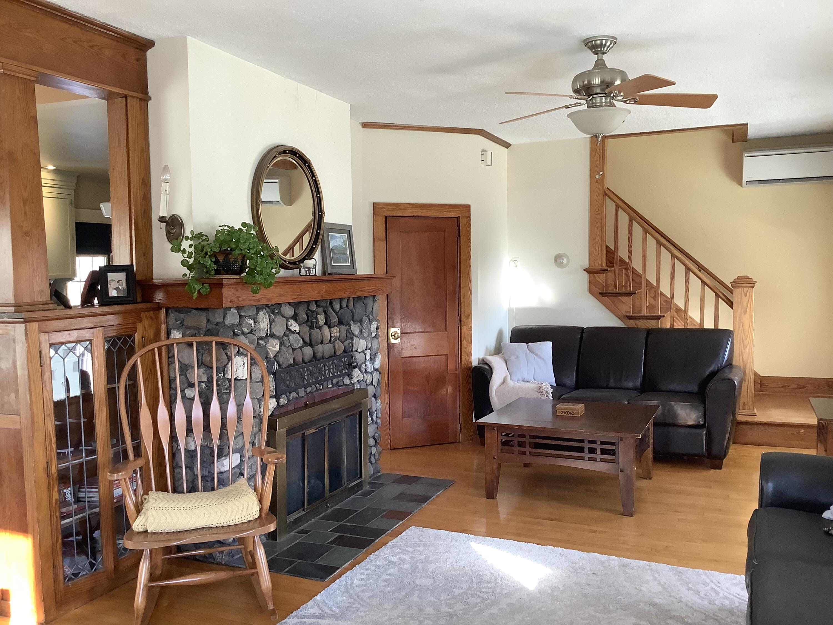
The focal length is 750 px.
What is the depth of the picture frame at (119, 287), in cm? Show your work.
Edges: (117, 264), (117, 304)
Physical span ≈ 19.2 cm
Apparent span = 304 − 264 = 40 px
Depth = focal length × physical span / apparent span = 750 × 19.2 / 40 = 360.0 cm
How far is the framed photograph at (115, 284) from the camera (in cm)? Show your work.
Edges: (117, 264), (117, 304)
Physical span ≈ 19.1 cm
Apparent span = 304 − 264 = 40 px
Depth = focal length × physical span / apparent span = 750 × 19.1 / 40 = 358.1 cm
